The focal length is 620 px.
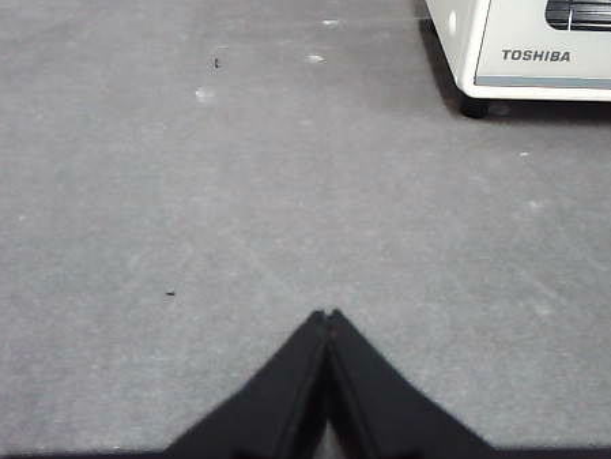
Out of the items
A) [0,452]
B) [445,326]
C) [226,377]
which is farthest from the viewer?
[445,326]

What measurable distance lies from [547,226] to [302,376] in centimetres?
25.5

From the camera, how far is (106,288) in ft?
0.911

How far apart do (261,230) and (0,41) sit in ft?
1.008

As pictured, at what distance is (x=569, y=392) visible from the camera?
24.0cm

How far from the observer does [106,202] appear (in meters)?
0.326

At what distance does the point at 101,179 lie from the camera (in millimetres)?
342

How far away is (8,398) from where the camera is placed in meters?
0.233

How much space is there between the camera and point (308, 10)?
0.555m

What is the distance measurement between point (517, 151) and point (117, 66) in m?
0.287

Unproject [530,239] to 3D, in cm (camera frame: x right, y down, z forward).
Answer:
(11.4, 0.5, 31.1)

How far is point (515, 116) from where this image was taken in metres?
0.410

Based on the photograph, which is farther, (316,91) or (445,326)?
(316,91)

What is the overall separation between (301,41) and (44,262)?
29.3cm

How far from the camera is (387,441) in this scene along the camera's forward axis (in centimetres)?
8.0

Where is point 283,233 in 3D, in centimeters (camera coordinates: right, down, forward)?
(-1.1, 0.2, 31.1)

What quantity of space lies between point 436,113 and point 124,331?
0.252 meters

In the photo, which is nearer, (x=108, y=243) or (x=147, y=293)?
(x=147, y=293)

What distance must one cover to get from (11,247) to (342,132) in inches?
7.78

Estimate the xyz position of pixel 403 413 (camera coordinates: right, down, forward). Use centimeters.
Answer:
(1.4, 2.6, 8.7)

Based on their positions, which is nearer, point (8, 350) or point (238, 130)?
point (8, 350)

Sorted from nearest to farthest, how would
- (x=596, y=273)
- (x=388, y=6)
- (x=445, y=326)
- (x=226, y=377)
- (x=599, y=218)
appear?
(x=226, y=377) → (x=445, y=326) → (x=596, y=273) → (x=599, y=218) → (x=388, y=6)

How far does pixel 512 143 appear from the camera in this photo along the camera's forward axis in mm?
382
